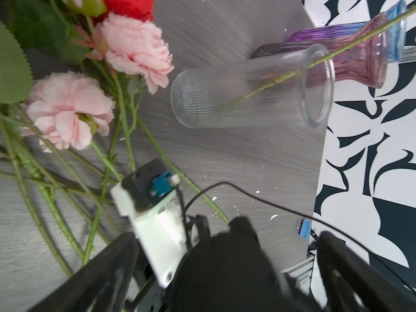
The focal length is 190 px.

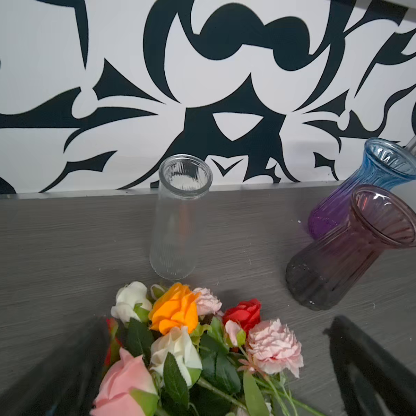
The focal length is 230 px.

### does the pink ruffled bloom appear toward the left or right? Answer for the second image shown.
right

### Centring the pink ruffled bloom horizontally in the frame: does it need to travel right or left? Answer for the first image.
right

